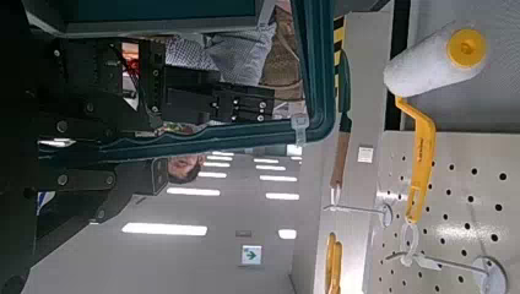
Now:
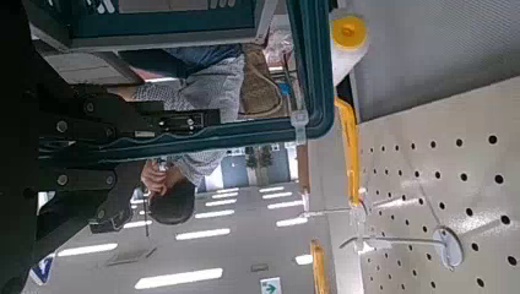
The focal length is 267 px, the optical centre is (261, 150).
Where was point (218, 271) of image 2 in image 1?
[203, 229]
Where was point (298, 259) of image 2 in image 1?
[281, 232]
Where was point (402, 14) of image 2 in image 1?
[497, 27]
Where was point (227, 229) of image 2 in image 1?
[217, 191]
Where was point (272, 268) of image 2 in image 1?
[255, 237]
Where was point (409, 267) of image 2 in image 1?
[431, 282]
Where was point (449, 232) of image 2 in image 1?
[496, 264]
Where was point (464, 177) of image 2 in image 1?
out of view
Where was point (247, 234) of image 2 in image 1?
[236, 200]
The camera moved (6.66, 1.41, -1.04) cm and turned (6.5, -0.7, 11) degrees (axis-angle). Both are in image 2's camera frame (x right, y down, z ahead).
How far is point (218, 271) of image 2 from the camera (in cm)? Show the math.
Match in image 1: (203, 229)
Lens distortion: small
With the camera's turn undone = (203, 229) rotated by (-6.5, 0.7, -11) degrees = (224, 273)
Parallax in x = 224 − 218 = 6 px, too small to triangulate
Depth ≈ 320.6 cm
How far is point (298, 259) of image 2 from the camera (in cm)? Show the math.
Match in image 1: (281, 232)
Lens distortion: small
With the camera's turn undone = (281, 232) rotated by (-6.5, 0.7, -11) degrees = (304, 260)
Parallax in x = 304 − 298 = 6 px, too small to triangulate
Depth ≈ 313.0 cm
